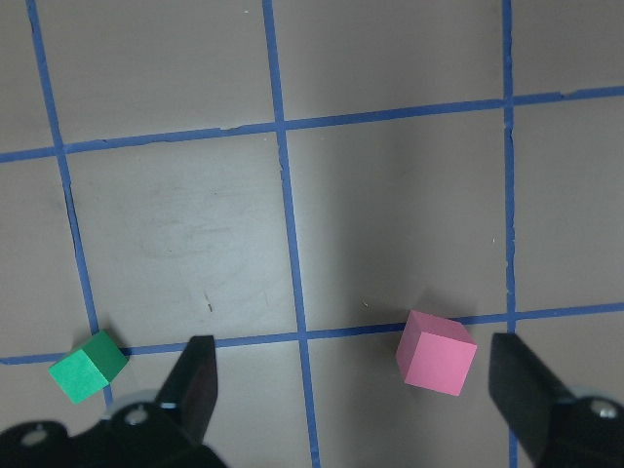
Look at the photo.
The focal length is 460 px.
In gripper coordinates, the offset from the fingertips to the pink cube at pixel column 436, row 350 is 9.9 cm right, 13.8 cm down and 27.6 cm forward.
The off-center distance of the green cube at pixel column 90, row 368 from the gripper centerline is 25.7 cm left.
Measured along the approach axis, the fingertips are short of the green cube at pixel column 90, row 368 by 28.1 cm.
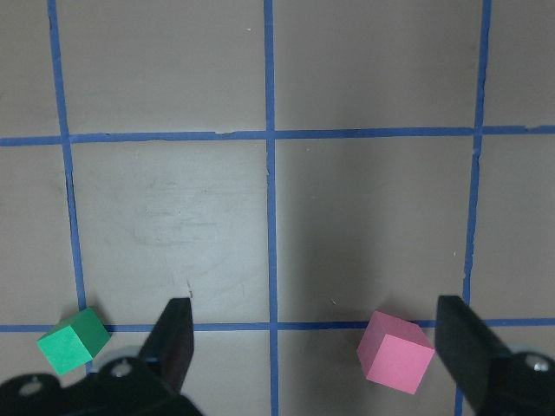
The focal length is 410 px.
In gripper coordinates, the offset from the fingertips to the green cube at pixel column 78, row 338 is 24.8 cm left, 16.7 cm down and 26.0 cm forward.
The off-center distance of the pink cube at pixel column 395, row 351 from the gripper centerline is 10.4 cm right.
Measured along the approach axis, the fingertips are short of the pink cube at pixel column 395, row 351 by 25.5 cm.
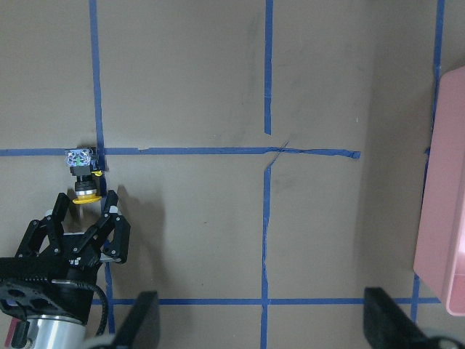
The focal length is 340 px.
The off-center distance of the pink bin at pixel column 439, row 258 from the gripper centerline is 25.6 cm right.
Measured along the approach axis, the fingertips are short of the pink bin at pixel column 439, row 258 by 27.7 cm.
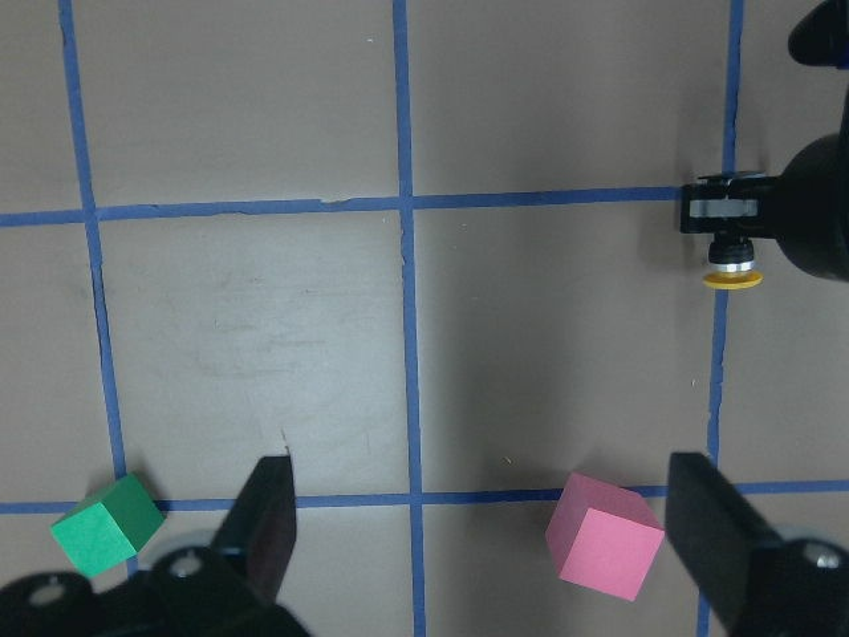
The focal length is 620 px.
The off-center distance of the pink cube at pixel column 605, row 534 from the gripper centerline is 10.3 cm right.
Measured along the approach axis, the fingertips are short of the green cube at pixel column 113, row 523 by 25.5 cm.
